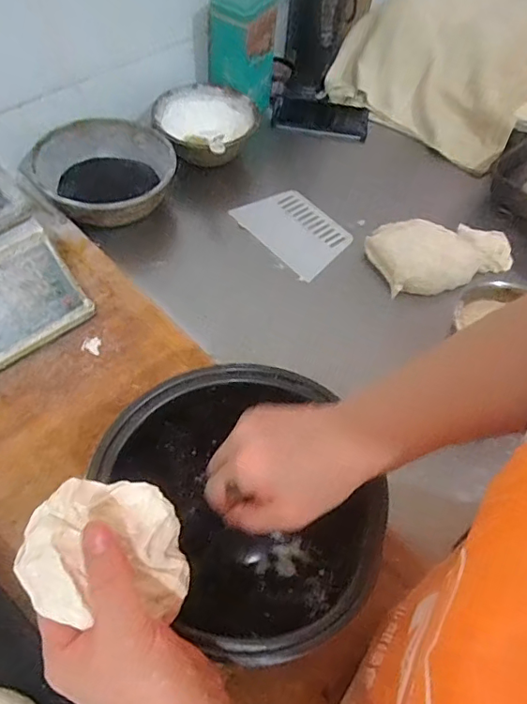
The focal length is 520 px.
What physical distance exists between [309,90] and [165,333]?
58.6 centimetres

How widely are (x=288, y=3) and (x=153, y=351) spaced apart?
2.019 ft

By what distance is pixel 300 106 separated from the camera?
0.926m

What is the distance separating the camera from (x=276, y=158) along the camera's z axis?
3.136ft

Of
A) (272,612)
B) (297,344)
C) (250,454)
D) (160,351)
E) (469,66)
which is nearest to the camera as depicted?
(250,454)

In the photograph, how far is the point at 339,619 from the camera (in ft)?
1.122

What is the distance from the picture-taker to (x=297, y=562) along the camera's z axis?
453mm

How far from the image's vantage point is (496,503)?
270mm

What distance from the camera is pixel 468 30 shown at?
908 mm

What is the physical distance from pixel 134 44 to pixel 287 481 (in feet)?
2.424

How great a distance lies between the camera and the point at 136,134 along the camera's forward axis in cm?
80.3

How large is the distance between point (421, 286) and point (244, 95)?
1.365 feet

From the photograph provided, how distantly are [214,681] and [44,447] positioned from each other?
0.349 m

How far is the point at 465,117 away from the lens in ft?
3.000

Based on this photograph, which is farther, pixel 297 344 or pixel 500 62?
pixel 500 62

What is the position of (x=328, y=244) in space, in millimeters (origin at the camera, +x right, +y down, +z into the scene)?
(96, -156, 801)

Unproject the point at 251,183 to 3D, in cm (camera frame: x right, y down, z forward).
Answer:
(-2.0, -27.9, 91.8)

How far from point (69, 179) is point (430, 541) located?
28.27 inches

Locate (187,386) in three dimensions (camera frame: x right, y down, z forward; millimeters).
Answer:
(-66, 31, 450)

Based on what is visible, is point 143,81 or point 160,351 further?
point 143,81

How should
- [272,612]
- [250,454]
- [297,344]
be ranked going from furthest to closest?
[297,344], [272,612], [250,454]

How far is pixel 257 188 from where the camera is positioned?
36.73 inches

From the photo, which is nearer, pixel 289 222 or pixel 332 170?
pixel 289 222
